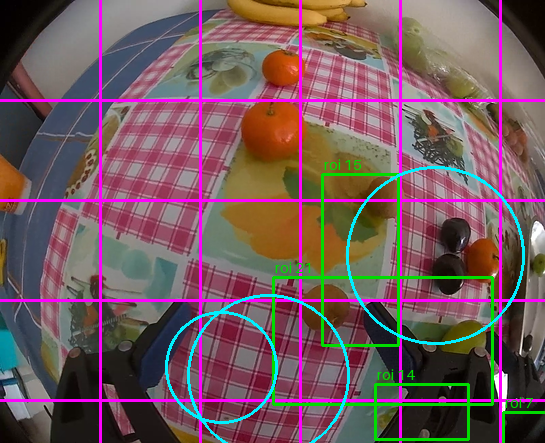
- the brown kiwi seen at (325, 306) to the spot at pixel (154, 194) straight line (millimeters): 126
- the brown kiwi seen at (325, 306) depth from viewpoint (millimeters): 94
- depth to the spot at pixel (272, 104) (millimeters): 101
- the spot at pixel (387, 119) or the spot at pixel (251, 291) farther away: spot at pixel (387, 119)
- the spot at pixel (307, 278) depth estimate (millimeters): 116
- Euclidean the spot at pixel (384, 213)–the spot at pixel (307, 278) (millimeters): 60
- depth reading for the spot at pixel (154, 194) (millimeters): 122
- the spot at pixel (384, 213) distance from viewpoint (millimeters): 113
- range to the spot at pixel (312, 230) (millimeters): 121
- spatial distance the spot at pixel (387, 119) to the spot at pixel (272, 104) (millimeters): 112
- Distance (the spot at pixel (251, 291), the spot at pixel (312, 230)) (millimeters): 50
